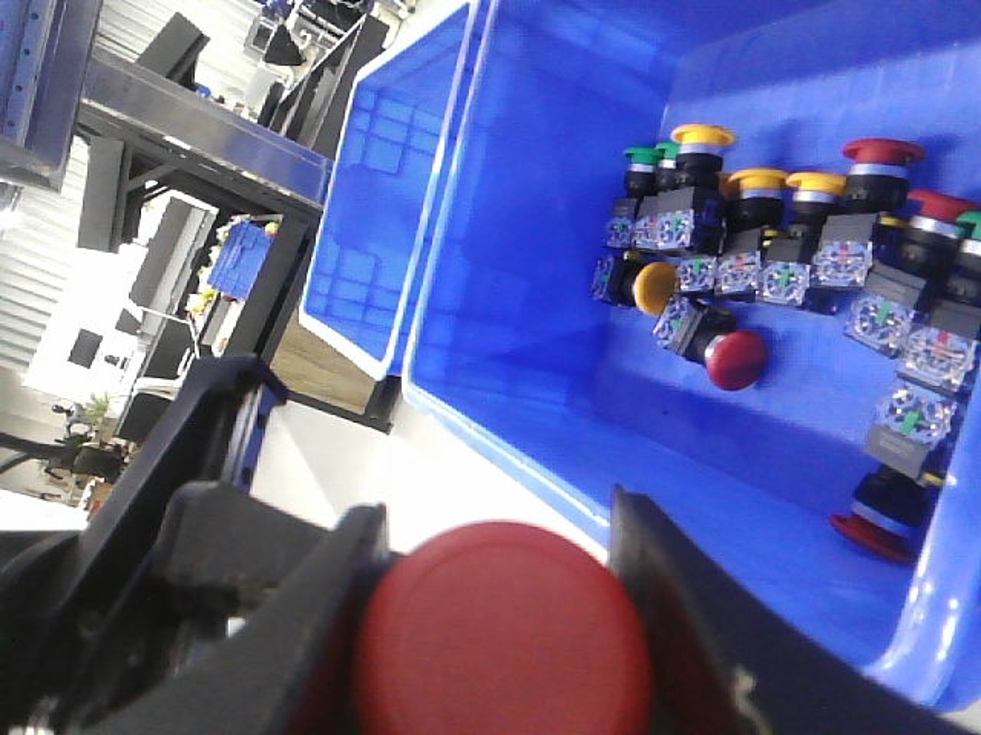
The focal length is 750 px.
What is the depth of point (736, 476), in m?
0.457
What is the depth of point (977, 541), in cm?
17.7
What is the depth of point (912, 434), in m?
0.334
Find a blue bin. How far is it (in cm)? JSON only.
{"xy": [403, 114], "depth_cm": 96.0}
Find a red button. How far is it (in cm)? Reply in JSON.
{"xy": [498, 631], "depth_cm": 9.4}
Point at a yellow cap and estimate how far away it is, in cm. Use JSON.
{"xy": [702, 133], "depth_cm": 46.6}
